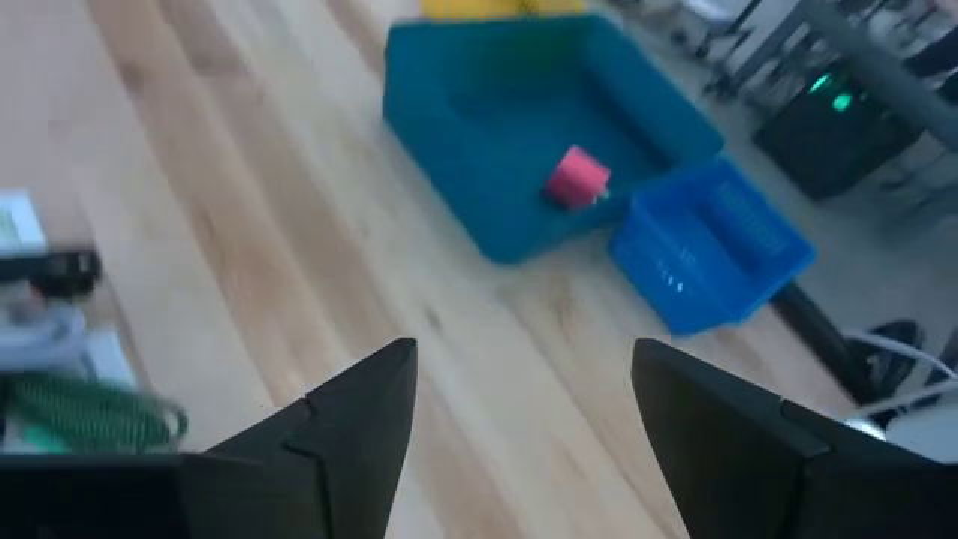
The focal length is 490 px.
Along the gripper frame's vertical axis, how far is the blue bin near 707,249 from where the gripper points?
8 cm down
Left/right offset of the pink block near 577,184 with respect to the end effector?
6 cm right
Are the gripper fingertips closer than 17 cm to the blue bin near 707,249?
no
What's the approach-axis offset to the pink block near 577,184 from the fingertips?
approx. 28 cm
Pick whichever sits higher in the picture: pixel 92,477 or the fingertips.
the fingertips
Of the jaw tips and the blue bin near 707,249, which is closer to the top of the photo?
the blue bin near 707,249
